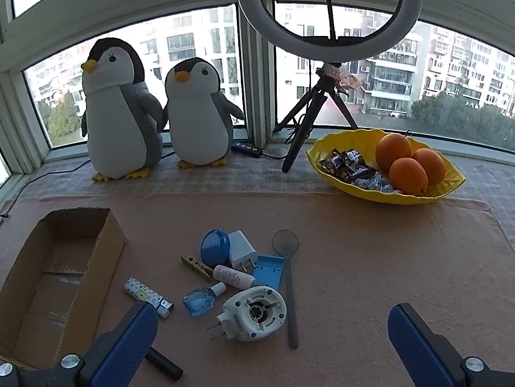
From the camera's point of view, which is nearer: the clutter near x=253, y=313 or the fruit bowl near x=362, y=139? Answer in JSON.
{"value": "clutter"}
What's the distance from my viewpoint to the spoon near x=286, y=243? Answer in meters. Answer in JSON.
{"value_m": 0.376}
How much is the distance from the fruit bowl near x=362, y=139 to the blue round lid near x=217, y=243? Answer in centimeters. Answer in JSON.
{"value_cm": 37.0}
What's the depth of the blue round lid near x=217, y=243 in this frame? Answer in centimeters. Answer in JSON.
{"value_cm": 34.8}
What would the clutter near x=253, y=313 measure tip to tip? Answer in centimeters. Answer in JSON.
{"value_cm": 7.2}
